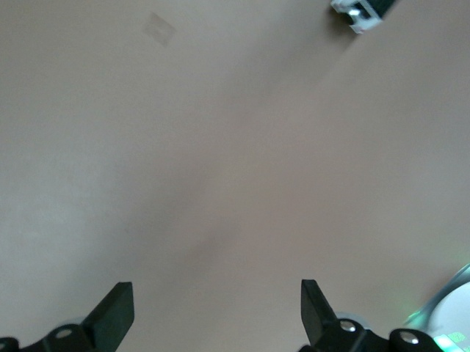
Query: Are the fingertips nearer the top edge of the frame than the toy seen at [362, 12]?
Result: No
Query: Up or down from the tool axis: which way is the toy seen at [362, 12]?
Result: Up
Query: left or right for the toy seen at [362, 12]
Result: Right
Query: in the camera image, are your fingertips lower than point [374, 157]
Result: Yes
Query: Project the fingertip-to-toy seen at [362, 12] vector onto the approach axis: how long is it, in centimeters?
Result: 18.7 cm
